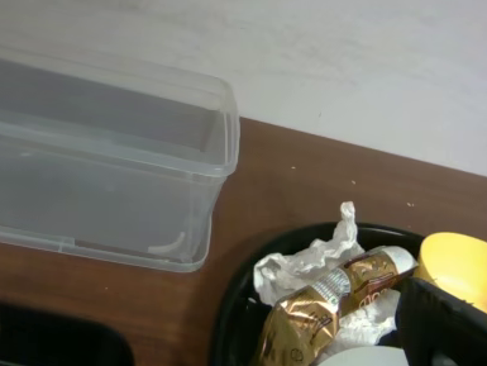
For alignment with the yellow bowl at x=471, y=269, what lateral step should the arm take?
Best guess: 24.6 cm to the right.
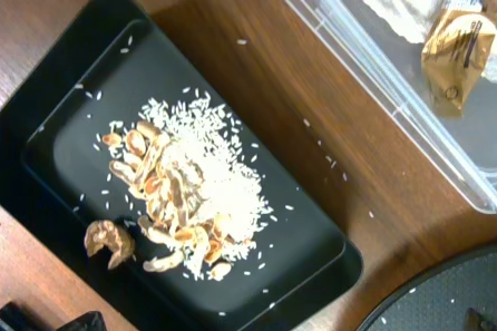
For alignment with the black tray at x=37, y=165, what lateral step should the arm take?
Best guess: 21.4 cm to the left.
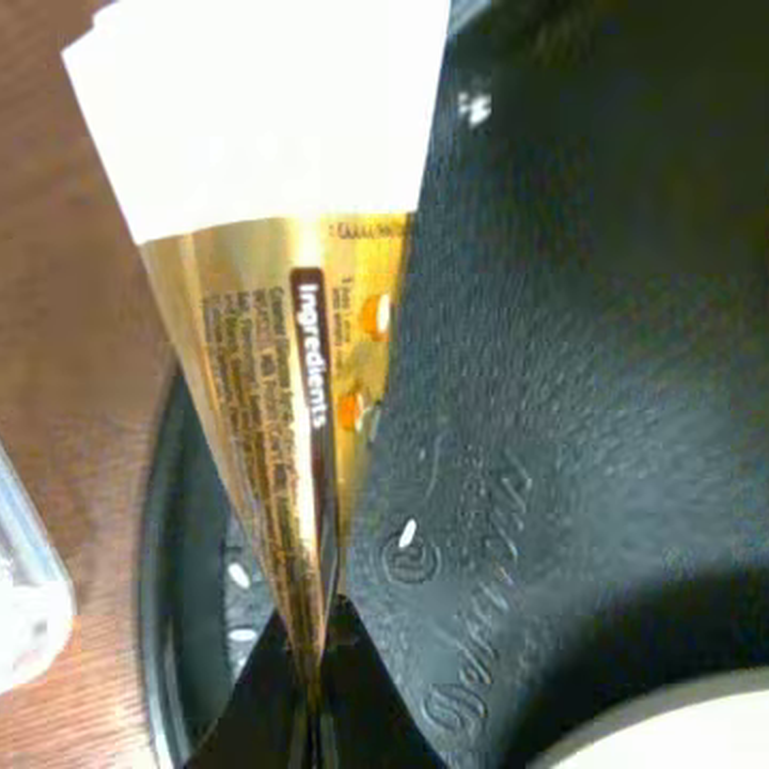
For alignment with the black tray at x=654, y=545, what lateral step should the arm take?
Best guess: 7.4 cm to the right.
